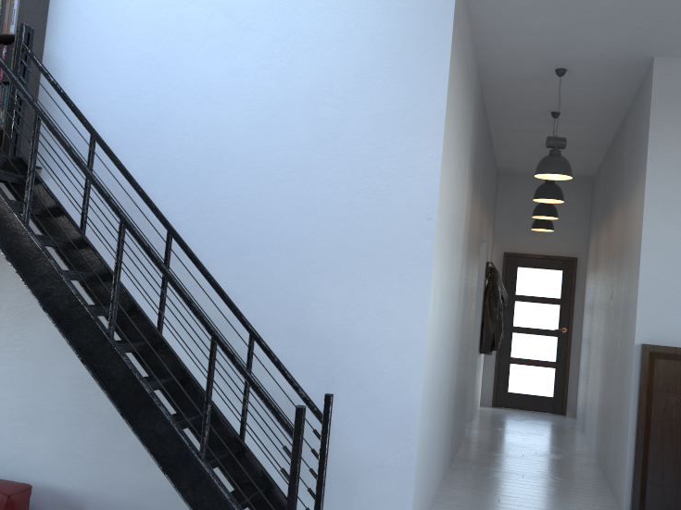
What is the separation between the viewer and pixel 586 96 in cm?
723

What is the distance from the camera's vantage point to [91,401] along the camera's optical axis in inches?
197

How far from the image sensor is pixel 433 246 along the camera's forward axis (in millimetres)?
4618

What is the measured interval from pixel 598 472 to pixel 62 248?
16.7 feet

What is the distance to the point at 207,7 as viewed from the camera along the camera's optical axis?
198 inches

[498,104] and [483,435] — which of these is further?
[483,435]

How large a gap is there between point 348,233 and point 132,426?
5.25 feet

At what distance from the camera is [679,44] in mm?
5673

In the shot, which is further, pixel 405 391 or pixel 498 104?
pixel 498 104

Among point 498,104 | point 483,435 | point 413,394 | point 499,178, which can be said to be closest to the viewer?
point 413,394

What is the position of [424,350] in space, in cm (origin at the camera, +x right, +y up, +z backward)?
(47, -53, -459)

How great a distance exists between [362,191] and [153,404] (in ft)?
5.48

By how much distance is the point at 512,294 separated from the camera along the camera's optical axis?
11632mm

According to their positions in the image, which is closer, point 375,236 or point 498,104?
point 375,236

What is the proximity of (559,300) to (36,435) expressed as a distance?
8.11m

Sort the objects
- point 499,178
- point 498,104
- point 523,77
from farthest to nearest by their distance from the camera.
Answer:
point 499,178 > point 498,104 > point 523,77

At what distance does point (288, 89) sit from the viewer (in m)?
4.87

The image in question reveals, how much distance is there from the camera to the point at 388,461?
4.59 m

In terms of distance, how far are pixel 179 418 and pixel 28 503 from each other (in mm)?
1399

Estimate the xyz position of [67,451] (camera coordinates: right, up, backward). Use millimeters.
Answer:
(-1666, -1196, -5023)

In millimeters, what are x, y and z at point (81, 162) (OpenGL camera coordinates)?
(-1317, 472, -4174)

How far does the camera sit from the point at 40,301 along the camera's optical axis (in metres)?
4.18

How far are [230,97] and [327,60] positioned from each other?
2.08 ft
